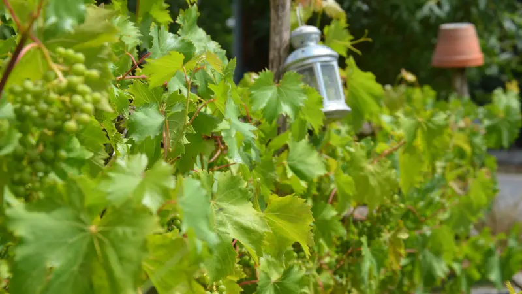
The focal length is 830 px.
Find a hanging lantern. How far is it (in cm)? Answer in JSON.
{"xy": [318, 70], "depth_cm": 153.0}
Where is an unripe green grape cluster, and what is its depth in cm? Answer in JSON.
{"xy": [51, 119], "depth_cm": 88.9}
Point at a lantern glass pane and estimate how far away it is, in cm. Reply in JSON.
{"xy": [331, 81], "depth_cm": 155.1}
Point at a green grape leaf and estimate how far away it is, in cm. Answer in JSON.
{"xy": [237, 212], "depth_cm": 105.9}
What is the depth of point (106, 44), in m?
0.941
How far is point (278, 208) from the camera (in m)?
1.145
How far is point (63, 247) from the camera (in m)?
0.882
